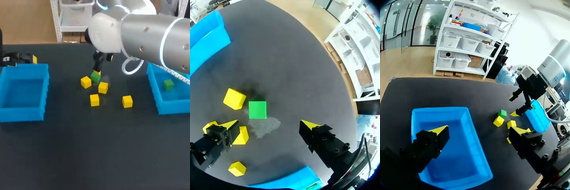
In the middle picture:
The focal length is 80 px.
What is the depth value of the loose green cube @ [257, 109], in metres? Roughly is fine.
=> 0.13 m.
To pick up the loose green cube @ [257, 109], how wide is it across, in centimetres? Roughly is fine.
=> 3 cm.
